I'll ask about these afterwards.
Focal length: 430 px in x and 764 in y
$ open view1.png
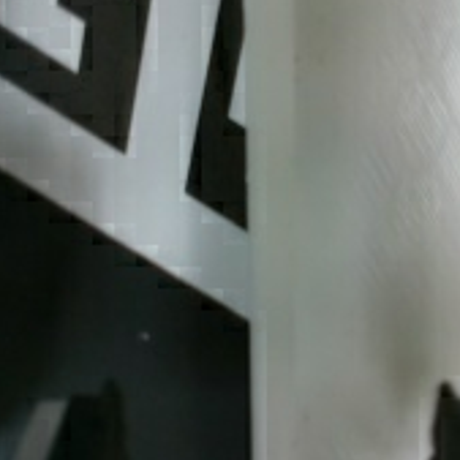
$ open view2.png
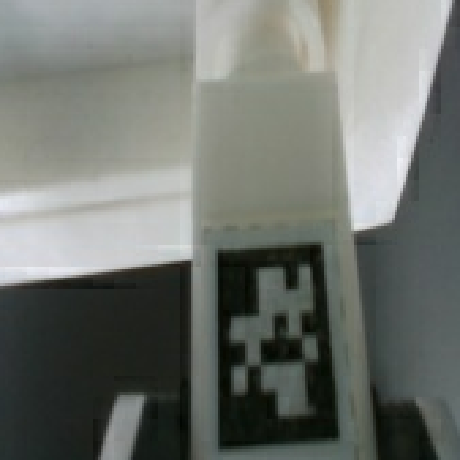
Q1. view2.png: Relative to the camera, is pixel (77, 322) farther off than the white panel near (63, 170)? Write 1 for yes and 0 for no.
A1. 1

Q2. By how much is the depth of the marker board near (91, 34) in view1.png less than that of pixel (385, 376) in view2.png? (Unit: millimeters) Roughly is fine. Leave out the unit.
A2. 203

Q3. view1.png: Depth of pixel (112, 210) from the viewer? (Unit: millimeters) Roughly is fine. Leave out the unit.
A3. 95

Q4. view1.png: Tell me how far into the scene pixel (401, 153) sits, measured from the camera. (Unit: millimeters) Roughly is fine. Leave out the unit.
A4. 88

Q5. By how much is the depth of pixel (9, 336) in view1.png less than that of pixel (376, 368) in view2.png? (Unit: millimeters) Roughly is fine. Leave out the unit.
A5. 183

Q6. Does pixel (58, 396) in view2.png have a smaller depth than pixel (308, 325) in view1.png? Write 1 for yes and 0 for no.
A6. 0

